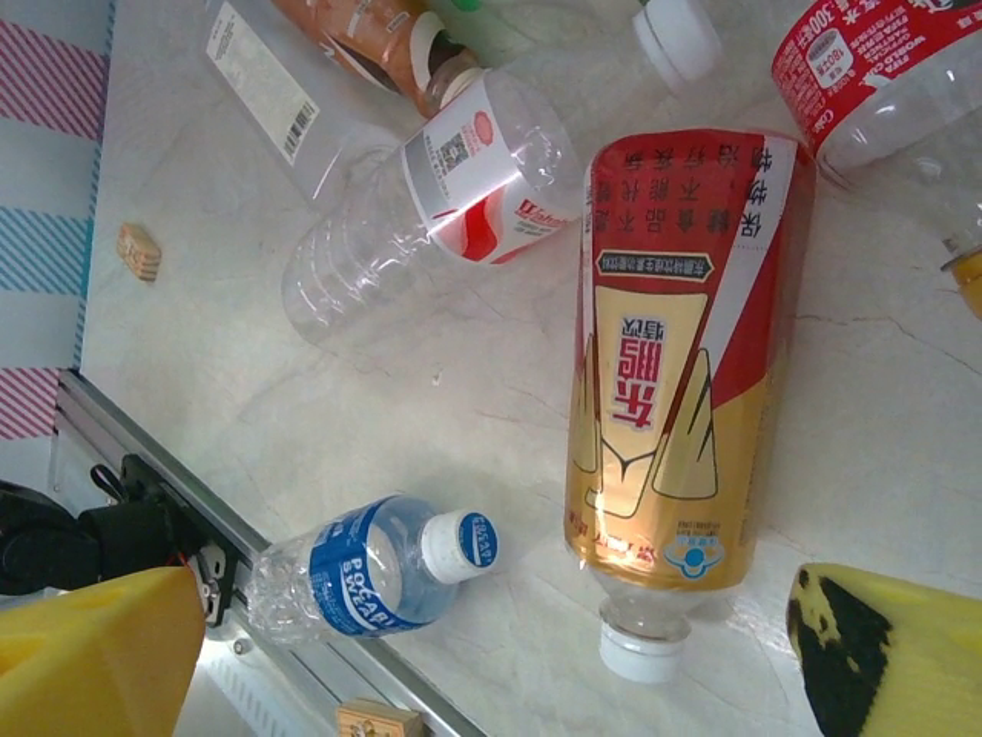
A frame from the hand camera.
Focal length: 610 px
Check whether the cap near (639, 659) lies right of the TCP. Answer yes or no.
yes
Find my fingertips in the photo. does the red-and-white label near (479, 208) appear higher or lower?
Higher.
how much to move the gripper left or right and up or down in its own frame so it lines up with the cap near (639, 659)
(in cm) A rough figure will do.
5 cm to the right, then 11 cm down.
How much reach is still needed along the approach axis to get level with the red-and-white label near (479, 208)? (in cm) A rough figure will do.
Roughly 17 cm.
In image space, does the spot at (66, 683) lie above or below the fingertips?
Below.
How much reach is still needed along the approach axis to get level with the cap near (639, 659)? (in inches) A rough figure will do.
Approximately 3 in.
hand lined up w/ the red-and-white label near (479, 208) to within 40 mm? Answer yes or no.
yes
